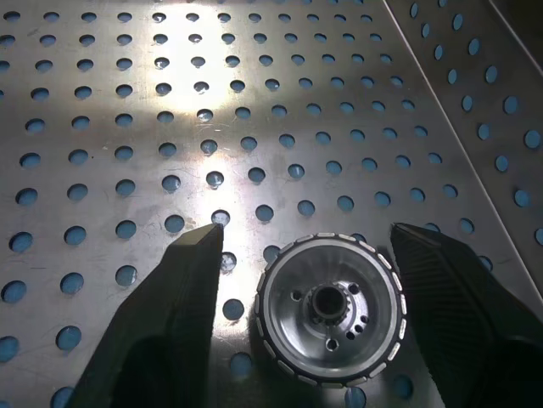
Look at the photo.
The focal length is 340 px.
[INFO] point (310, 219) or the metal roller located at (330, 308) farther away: point (310, 219)
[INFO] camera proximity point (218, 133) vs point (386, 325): point (386, 325)
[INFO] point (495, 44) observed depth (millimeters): 136
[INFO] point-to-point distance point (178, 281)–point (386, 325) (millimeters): 53
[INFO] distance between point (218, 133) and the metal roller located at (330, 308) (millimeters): 81
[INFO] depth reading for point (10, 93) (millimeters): 129
